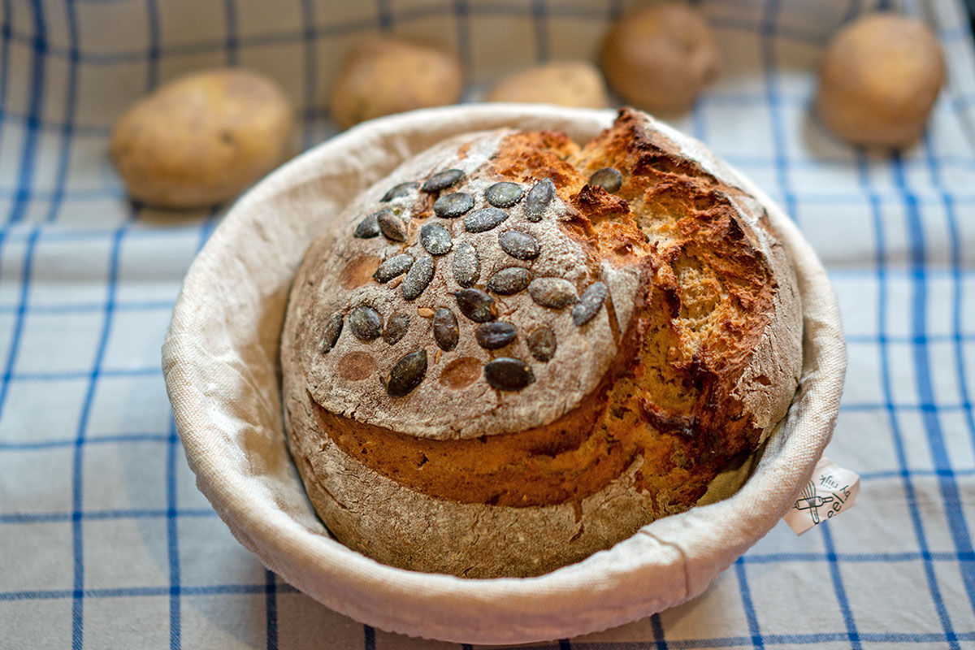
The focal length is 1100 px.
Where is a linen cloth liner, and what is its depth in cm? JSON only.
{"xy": [275, 494], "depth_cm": 38.6}
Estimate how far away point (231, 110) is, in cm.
56.4
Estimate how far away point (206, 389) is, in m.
0.391
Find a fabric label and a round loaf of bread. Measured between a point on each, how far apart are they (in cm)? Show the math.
Fabric label: at (823, 496), depth ≈ 38.8 cm
Round loaf of bread: at (535, 347), depth ≈ 35.7 cm
Difference in the image plane ≈ 11.6 cm
Depth difference = 38.8 − 35.7 = 3.1 cm
Distance = √(difference in the image plane² + depth difference²) = √(11.6² + 3.1²) = 12.0 cm
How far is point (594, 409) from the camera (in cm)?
36.3
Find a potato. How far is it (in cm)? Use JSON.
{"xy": [201, 137], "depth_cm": 55.4}
